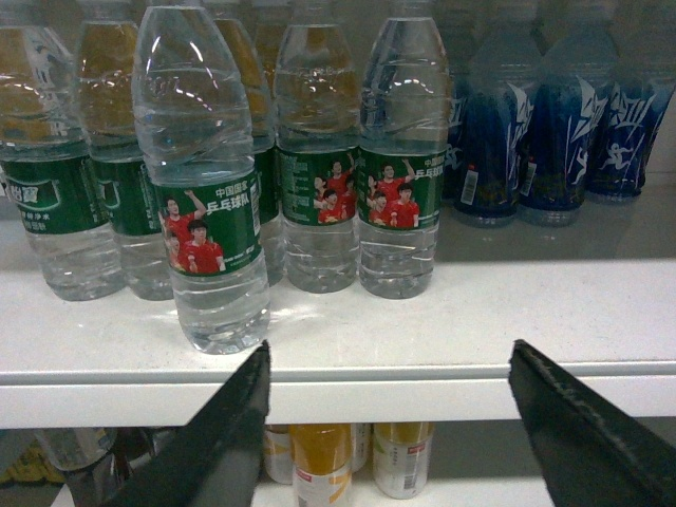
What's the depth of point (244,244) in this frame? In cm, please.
About 25.2 cm.
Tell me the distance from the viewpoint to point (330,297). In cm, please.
About 34.3 cm.
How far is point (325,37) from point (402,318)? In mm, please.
About 201 mm.
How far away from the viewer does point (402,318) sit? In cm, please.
About 31.7 cm.
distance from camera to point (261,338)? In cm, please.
About 29.9 cm.
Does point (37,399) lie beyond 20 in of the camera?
No.
